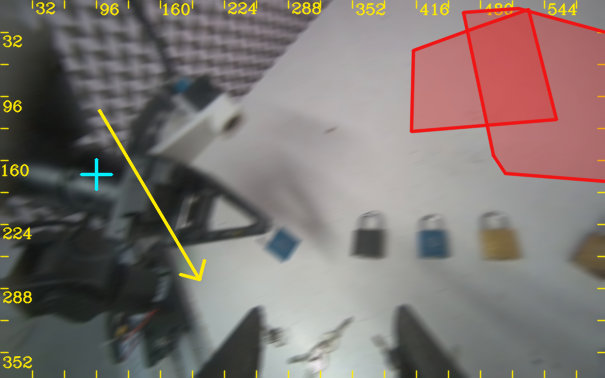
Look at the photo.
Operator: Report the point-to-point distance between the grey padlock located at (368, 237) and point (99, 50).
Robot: That's roughly 0.570 m.
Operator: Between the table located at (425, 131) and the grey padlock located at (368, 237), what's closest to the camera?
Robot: Pretty sure it's the grey padlock.
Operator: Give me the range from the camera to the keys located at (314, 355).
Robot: Its depth is about 0.210 m.
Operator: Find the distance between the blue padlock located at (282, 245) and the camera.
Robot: That's 0.205 m.
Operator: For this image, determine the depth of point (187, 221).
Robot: Depth: 0.187 m.
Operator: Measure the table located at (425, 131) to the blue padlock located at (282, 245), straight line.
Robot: Roughly 0.219 m in a straight line.
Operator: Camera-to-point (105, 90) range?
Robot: Depth: 0.411 m.
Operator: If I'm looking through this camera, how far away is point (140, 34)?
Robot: Its depth is about 0.412 m.
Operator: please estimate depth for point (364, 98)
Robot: Somewhere near 0.347 m.
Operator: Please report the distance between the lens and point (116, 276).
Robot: Around 0.261 m.
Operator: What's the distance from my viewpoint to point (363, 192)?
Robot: Estimated at 0.268 m.
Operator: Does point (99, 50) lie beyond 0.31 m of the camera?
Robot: Yep.
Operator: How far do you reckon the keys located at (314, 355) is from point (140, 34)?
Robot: Close to 0.604 m.
